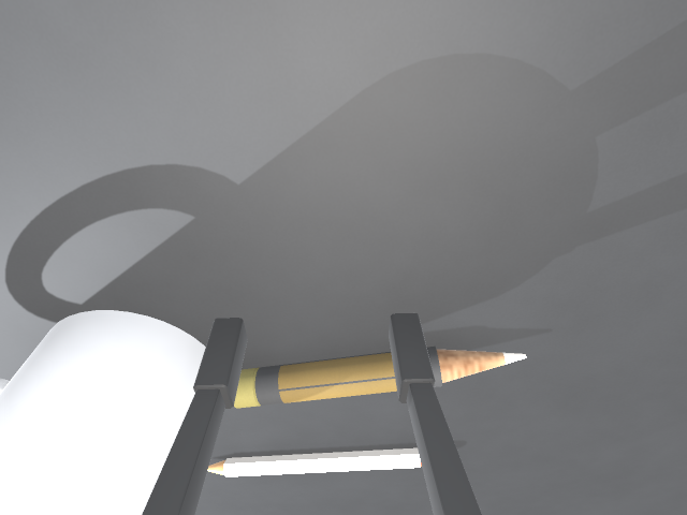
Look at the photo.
**Question:** Please find the distance between the marker at pixel (353, 376) and the gripper's fingertips.
**Answer:** approximately 3.2 centimeters

**Question:** State whether the mug appears left or right of the gripper.
**Answer:** left

**Question:** Left/right offset of the surface at (186, 299) with respect to the end effector?
**Answer:** 5.0 centimeters to the left

**Question:** how far in front of the tool tip is the pencil at pixel (318, 462), along the approach
**Answer:** approximately 0.6 centimeters

**Question:** left or right to line up w/ the surface at (235, 511)?
**Answer:** left

**Question:** How far is the surface at (519, 60) laterally from where the fingertips are?
**Answer:** 5.3 centimeters to the right

